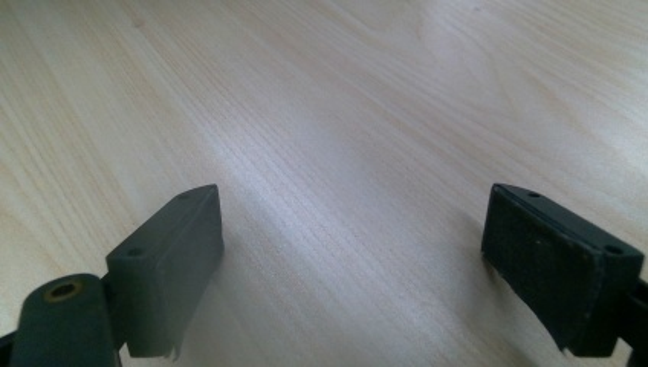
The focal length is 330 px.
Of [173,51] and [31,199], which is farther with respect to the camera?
[173,51]

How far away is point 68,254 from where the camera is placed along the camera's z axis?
4.16 inches

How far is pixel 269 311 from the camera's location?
97 mm

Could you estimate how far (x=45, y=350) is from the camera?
0.049m

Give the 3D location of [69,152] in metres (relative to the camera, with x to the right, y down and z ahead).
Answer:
(-0.096, -0.012, 0.124)

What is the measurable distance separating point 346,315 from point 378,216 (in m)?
0.033

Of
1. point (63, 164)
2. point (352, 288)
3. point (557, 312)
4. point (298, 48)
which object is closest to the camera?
point (557, 312)

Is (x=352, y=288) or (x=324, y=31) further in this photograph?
(x=324, y=31)

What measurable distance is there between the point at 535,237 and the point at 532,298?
0.57 inches

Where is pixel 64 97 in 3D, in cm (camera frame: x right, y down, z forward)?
(-10.7, -3.6, 13.7)

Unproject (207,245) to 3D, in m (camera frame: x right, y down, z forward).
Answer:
(-0.029, 0.015, 0.083)

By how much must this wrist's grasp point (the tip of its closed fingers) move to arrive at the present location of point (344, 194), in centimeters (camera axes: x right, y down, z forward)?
(-0.2, -0.5, 0.2)

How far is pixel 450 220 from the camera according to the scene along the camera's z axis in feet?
0.357

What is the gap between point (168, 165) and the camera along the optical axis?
0.396 ft

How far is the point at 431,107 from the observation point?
5.16 inches

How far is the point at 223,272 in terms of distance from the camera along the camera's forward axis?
10.2 centimetres

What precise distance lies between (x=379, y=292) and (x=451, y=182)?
4.6cm

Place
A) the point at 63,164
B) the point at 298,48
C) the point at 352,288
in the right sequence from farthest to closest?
the point at 298,48 > the point at 63,164 > the point at 352,288

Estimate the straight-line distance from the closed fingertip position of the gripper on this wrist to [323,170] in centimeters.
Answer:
1.7

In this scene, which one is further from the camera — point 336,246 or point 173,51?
point 173,51

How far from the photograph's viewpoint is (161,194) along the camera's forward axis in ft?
0.378

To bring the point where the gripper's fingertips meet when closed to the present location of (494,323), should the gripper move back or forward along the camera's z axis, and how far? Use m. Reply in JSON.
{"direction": "back", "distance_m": 0.018}

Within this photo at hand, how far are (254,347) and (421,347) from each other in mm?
46

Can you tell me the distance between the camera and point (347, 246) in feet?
0.346

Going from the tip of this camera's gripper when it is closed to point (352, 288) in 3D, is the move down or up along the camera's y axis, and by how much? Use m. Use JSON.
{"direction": "down", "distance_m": 0.023}

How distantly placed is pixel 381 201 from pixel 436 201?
0.019 metres

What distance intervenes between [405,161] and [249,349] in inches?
3.11
